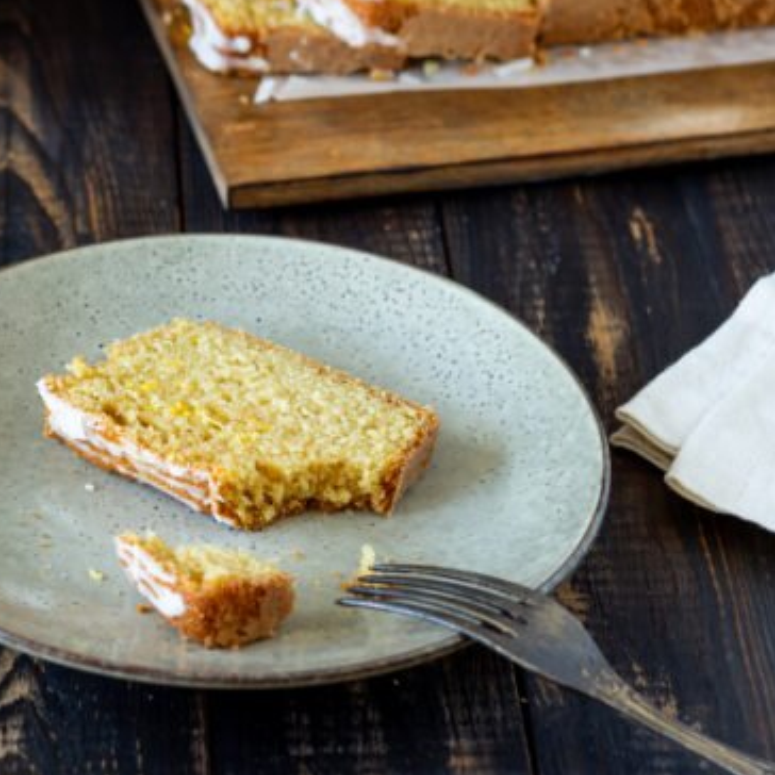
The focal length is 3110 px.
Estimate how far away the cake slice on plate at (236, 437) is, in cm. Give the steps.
Edge pixels: (73, 362), (400, 500)
True span ≈ 9.8 cm
Span in pixels = √((400 - 73)² + (500 - 362)²) = 355 px
Depth = focal length × true span / span in pixels = 3110 × 9.8 / 355 = 85.9 cm
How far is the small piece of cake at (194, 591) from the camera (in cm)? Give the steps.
Edge pixels: (119, 563), (295, 596)
True span ≈ 4.6 cm
Span in pixels = √((295 - 119)² + (596 - 563)²) = 179 px
Depth = focal length × true span / span in pixels = 3110 × 4.6 / 179 = 79.9 cm
